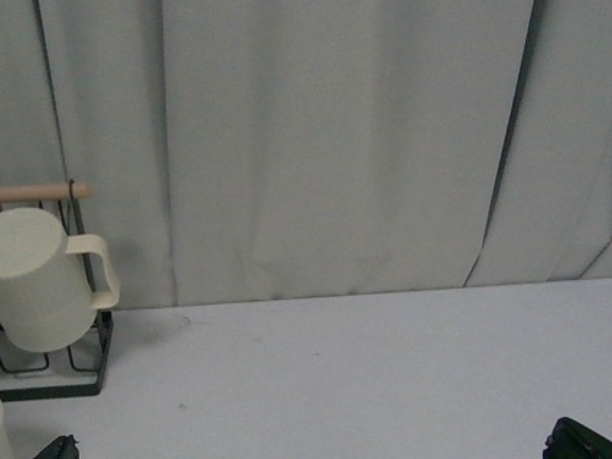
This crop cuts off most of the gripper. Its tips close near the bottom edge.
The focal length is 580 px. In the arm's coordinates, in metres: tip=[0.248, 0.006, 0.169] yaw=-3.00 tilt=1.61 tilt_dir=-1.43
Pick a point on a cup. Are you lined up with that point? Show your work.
Cup: at (25, 263)
Going straight down, the gripper lands: below the picture
Gap right in the picture: about -0.170 m
Gap up in the picture: about 0.308 m
Picture right, in the arm's axes = (cos(yaw), sin(yaw)) = (cos(-3.00), sin(-3.00)) = (-0.990, -0.141)
Picture up, in the arm's axes = (-sin(yaw), cos(yaw)) = (0.141, -0.990)
Move = gap right * picture right + gap up * picture up = -0.170 * (-0.990, -0.141) + 0.308 * (0.141, -0.990) = (0.212, -0.281) m
Target = tip + move = (0.248, 0.006) + (0.212, -0.281) = (0.460, -0.275) m
Distance to move = sqrt(0.212^2 + (-0.281)^2) = 0.352 m
Lined up (within 0.02 m)? 0.352 >= 0.02, so no
